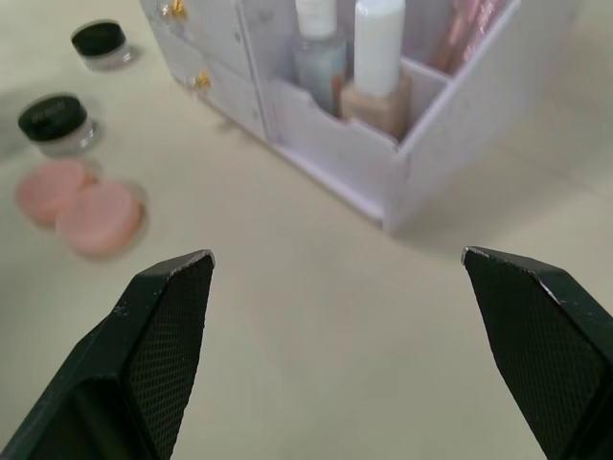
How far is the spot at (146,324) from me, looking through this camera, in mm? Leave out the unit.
62

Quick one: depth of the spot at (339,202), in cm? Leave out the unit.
26.2

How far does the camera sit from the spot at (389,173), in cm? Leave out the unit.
20.6

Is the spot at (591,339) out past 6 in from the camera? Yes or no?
No.

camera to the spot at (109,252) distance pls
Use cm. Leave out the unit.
25.0

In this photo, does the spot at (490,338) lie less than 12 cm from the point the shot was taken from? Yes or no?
Yes.

